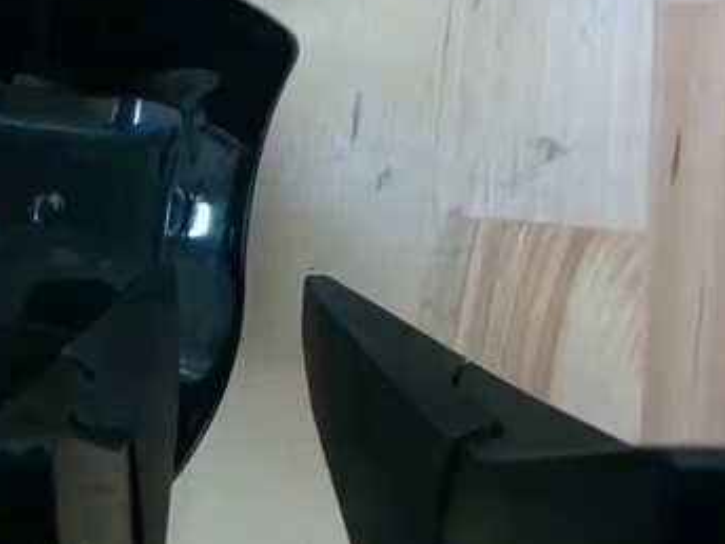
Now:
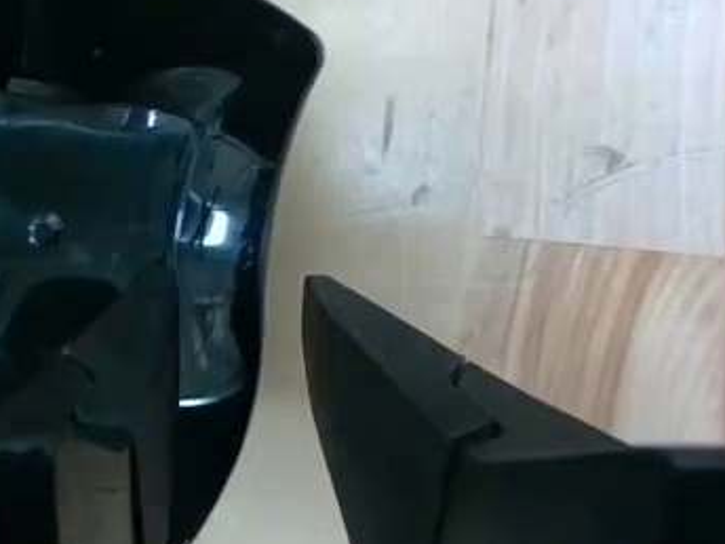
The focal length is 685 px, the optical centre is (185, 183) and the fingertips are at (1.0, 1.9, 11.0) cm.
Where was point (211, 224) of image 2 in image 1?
[196, 213]
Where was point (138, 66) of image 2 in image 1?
[130, 63]
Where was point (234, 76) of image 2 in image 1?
[215, 74]
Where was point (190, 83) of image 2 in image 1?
[176, 79]
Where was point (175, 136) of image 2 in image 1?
[163, 132]
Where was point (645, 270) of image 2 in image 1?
[579, 245]
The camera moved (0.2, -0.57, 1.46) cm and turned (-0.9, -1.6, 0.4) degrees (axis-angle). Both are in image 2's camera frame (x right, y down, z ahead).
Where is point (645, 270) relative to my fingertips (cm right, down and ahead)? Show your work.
In image 1: (579, 245)
Lens distortion: small
Without the rotation = (579, 245) rotated by (0.9, 1.6, -0.4) degrees = (605, 232)
Parallax in x = 605 - 645 = -40 px
Pixels from centre = 605 - 185 = 420 px
Depth = (focal length * move right - pixels from centre * move ahead) / parallax = (685 * 0.2 - 420 * 1.46) / (-40) = (137 - 613.2) / (-40) = -476.2 / (-40) = 11.9 cm
Right of the camera = (x - centre x) * depth / focal length = (645 - 185) * 11.9 / 685 = 8.0 cm
Down from the camera = (y - centre y) * depth / focal length = (270 - 183) * 11.9 / 685 = 1.5 cm
From the fingertips = (right, down, depth) - fingertips = (8.0, 1.5, 11.9) - (1.0, 1.9, 11.0) = (7.0, -0.4, 0.9) cm
Would the fingertips close on that exact spot? no
